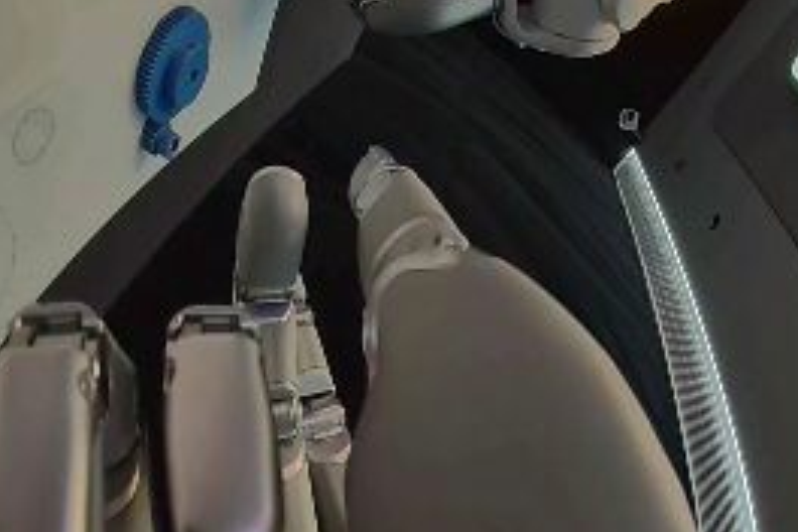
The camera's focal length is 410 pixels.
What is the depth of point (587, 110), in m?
2.599
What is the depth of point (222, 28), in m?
0.263
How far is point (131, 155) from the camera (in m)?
0.230
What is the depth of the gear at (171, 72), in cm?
21.8
